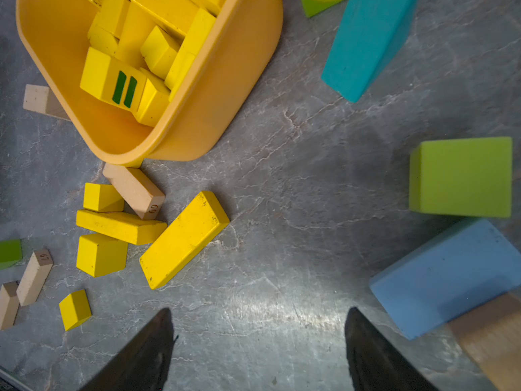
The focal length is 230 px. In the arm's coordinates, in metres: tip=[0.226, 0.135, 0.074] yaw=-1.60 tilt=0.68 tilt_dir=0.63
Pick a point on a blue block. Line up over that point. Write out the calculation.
Blue block: at (468, 266)
Going straight down, the gripper lands at: (299, 280)
Error right in the image ~ 0.083 m
Error up in the image ~ 0.020 m
Image right, in the arm's axes = (cos(yaw), sin(yaw)) = (cos(-1.60), sin(-1.60)) = (-0.029, -1.000)
Image up, in the arm's axes = (-sin(yaw), cos(yaw)) = (1.000, -0.029)
Move = error right * image right + error up * image up = 0.083 * (-0.029, -1.000) + 0.020 * (1.000, -0.029) = (0.018, -0.084) m
New position = tip + move = (0.226, 0.135) + (0.018, -0.084) = (0.244, 0.051) m
Distance to move = sqrt(0.018**2 + (-0.084)**2) = 0.086 m
Lined up already (within 0.02 m)? 0.086 >= 0.02, so no
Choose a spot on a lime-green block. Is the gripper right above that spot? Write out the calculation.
Lime-green block: at (459, 171)
Going straight down, the gripper lands at: (299, 280)
Error right in the image ~ 0.077 m
Error up in the image ~ 0.059 m
Image right, in the arm's axes = (cos(yaw), sin(yaw)) = (cos(-1.60), sin(-1.60)) = (-0.029, -1.000)
Image up, in the arm's axes = (-sin(yaw), cos(yaw)) = (1.000, -0.029)
Move = error right * image right + error up * image up = 0.077 * (-0.029, -1.000) + 0.059 * (1.000, -0.029) = (0.057, -0.079) m
New position = tip + move = (0.226, 0.135) + (0.057, -0.079) = (0.283, 0.056) m
Distance to move = sqrt(0.057**2 + (-0.079)**2) = 0.097 m
Lined up (within 0.02 m)? 0.097 >= 0.02, so no
